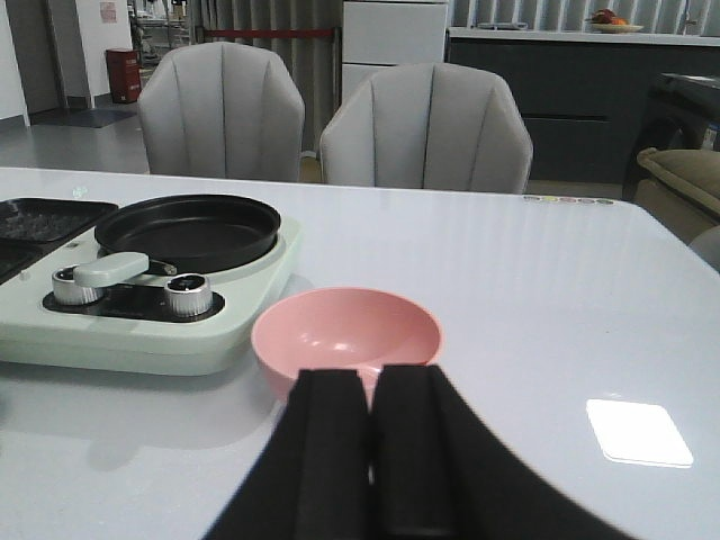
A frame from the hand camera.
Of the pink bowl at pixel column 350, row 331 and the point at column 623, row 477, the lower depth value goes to the point at column 623, row 477.
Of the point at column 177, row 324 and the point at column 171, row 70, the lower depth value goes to the point at column 177, row 324.
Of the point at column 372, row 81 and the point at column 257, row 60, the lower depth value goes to the point at column 372, row 81.
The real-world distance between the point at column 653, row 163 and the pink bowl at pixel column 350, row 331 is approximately 1.4 metres.
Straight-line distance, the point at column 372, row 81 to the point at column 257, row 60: 0.6 metres.
